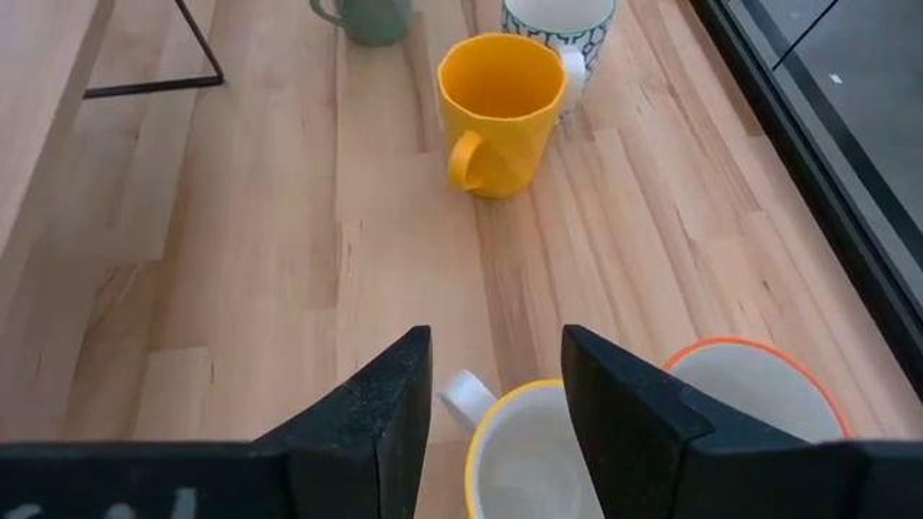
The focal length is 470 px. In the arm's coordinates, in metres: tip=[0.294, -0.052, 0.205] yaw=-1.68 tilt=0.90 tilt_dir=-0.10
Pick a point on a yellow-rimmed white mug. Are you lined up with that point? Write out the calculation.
Yellow-rimmed white mug: pixel (527, 454)
Spot straight below the gripper: (490, 434)
Offset right in the picture: about 0.020 m
Offset up in the picture: about -0.003 m
Picture right, in the arm's axes = (cos(yaw), sin(yaw)) = (cos(-1.68), sin(-1.68)) = (-0.109, -0.994)
Picture up, in the arm's axes = (-sin(yaw), cos(yaw)) = (0.994, -0.109)
Move = offset right * picture right + offset up * picture up = 0.020 * (-0.109, -0.994) + (-0.003) * (0.994, -0.109) = (-0.005, -0.020) m
New position = tip + move = (0.294, -0.052) + (-0.005, -0.020) = (0.289, -0.072) m
Distance to move = sqrt((-0.005)^2 + (-0.020)^2) = 0.021 m
Lined up (within 0.02 m)? 0.021 >= 0.02, so no
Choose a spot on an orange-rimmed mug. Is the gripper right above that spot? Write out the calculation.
Orange-rimmed mug: pixel (750, 389)
Spot straight below the gripper: (490, 434)
Offset right in the picture: about 0.129 m
Offset up in the picture: about 0.023 m
Picture right, in the arm's axes = (cos(yaw), sin(yaw)) = (cos(-1.68), sin(-1.68)) = (-0.109, -0.994)
Picture up, in the arm's axes = (-sin(yaw), cos(yaw)) = (0.994, -0.109)
Move = offset right * picture right + offset up * picture up = 0.129 * (-0.109, -0.994) + 0.023 * (0.994, -0.109) = (0.009, -0.131) m
New position = tip + move = (0.294, -0.052) + (0.009, -0.131) = (0.303, -0.183) m
Distance to move = sqrt(0.009^2 + (-0.131)^2) = 0.131 m
Lined up (within 0.02 m)? 0.131 >= 0.02, so no
